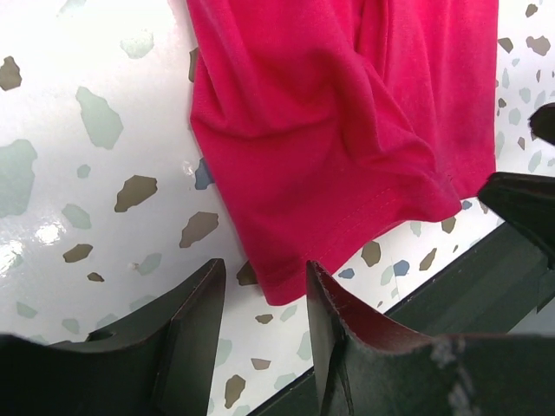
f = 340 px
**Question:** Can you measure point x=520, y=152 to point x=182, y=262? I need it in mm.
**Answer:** 262 millimetres

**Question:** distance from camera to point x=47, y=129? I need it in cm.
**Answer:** 11.6 centimetres

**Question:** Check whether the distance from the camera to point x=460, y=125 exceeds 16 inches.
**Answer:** no

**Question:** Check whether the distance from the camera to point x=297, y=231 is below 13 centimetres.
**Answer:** no

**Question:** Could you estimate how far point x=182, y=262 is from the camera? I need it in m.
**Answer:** 0.151 metres

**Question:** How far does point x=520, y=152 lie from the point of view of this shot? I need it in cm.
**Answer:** 25.9 centimetres

